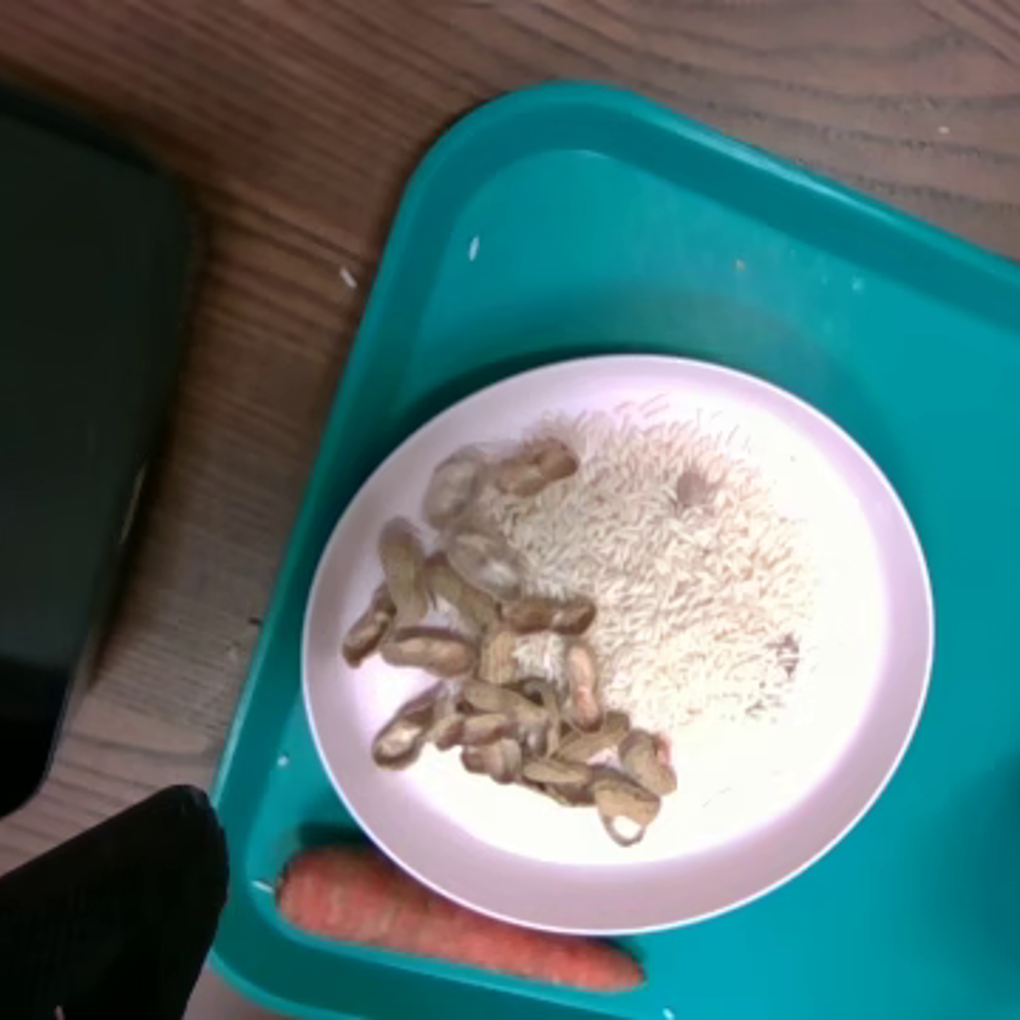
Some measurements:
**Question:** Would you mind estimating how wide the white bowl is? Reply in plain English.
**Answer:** Maybe 7.3 inches.

